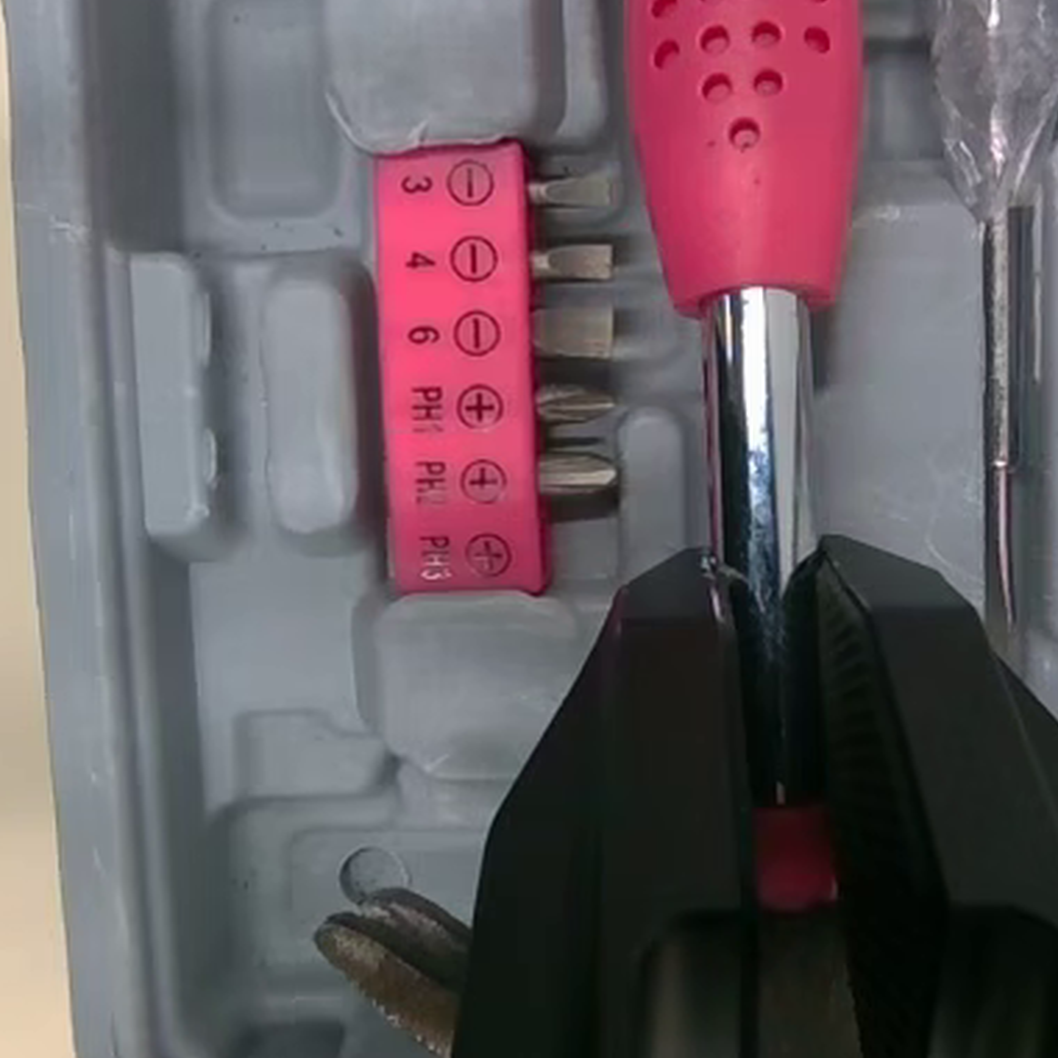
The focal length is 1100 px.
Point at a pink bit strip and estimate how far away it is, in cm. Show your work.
Position in the image: (452, 360)
Edge pixels: (449, 148), (470, 591)
Size in pixels = √((470 − 449)² + (591 − 148)²) = 443 px
Real size ≈ 4.8 cm
Distance = focal length × real size / size in pixels = 1100 × 4.8 / 443 = 11.9 cm
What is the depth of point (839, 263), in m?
0.103
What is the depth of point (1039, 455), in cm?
12.1
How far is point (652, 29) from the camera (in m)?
0.101
